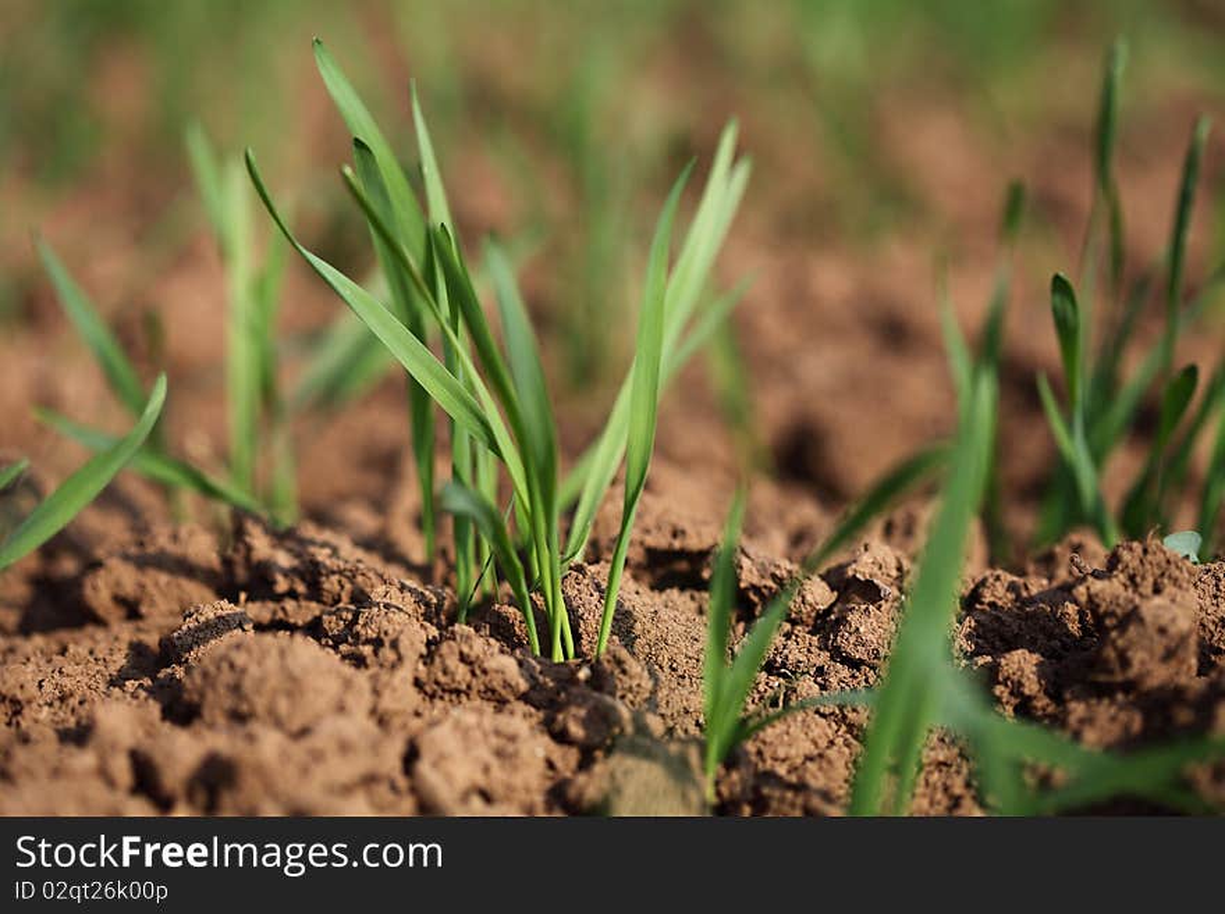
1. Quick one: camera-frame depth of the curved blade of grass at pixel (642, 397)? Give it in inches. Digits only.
13.9
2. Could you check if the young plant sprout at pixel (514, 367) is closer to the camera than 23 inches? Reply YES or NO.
YES
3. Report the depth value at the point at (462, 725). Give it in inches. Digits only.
13.1
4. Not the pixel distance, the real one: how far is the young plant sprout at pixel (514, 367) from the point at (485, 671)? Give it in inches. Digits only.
2.3
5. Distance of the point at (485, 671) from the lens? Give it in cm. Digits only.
34.7
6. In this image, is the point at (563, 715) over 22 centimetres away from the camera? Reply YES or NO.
YES
